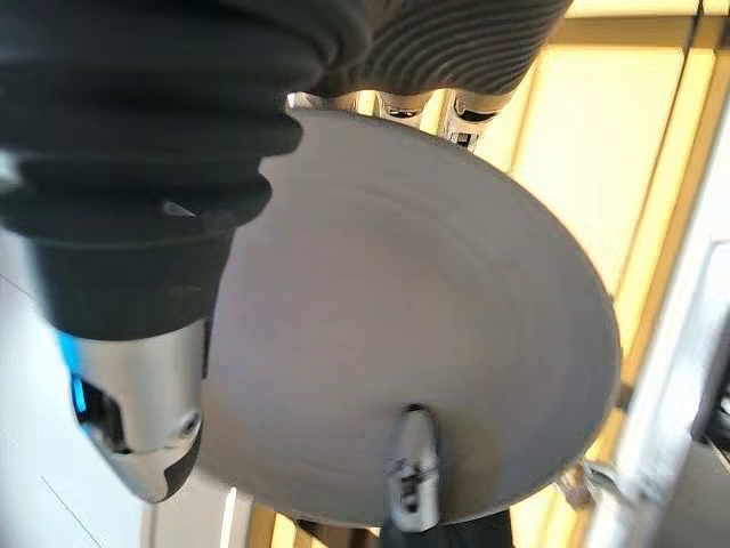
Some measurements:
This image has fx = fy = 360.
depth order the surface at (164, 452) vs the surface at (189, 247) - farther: surface at (164, 452)
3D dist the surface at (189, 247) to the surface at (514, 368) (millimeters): 143
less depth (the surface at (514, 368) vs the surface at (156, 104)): surface at (156, 104)
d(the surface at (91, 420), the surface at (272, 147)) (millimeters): 68
